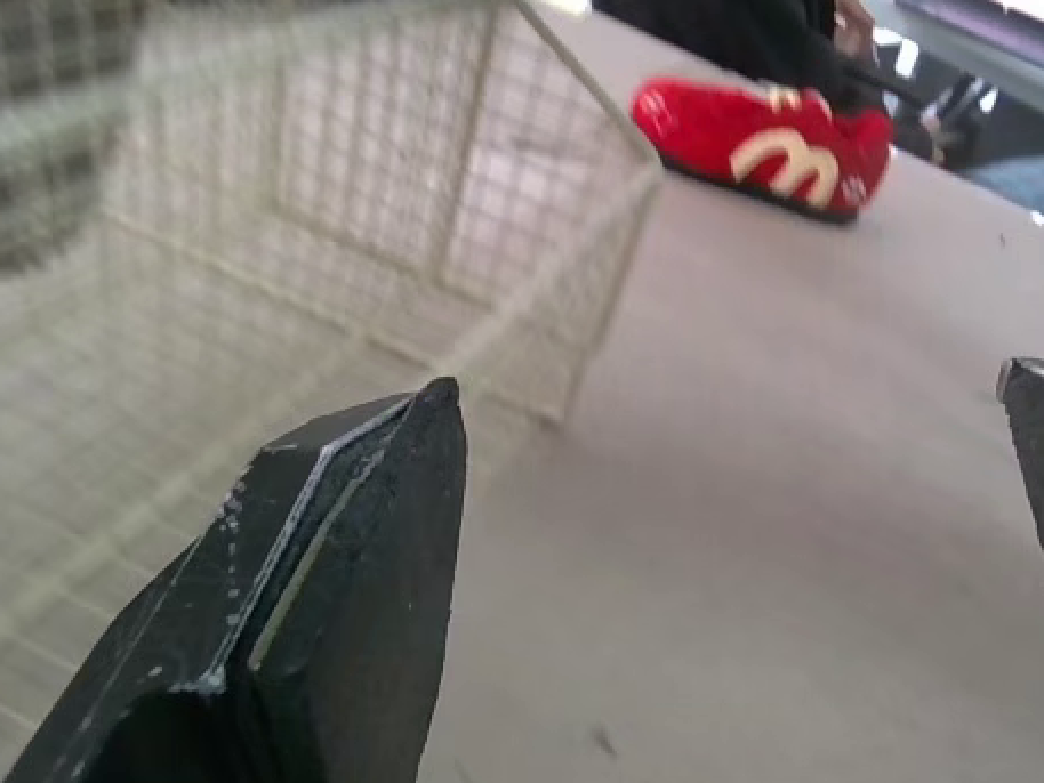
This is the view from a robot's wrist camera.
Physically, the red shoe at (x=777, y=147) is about 155 mm in length.
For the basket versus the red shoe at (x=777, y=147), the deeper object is the red shoe.
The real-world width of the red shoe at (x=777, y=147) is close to 60 mm.
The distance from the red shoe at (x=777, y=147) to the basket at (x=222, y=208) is 309 mm.
